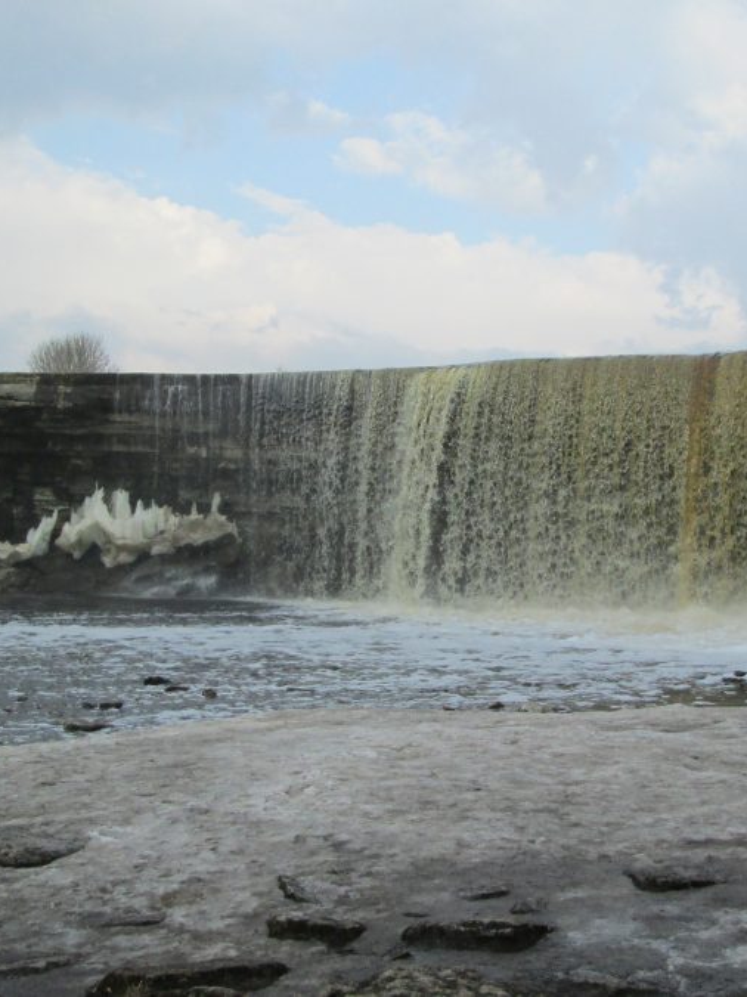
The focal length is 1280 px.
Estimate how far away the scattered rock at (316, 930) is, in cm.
367.8
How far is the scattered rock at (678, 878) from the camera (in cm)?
413.7
